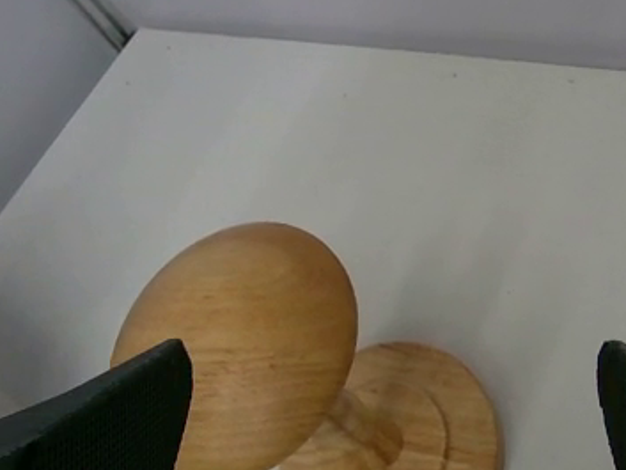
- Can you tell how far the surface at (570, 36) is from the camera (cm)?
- 56.4 centimeters
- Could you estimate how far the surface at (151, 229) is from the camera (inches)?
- 27.7 inches
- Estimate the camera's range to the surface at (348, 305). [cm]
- 29.4 centimeters
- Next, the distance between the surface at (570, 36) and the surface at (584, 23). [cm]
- 2.0 centimeters
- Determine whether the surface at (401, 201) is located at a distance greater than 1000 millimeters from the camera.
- No
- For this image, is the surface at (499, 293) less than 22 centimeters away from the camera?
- No
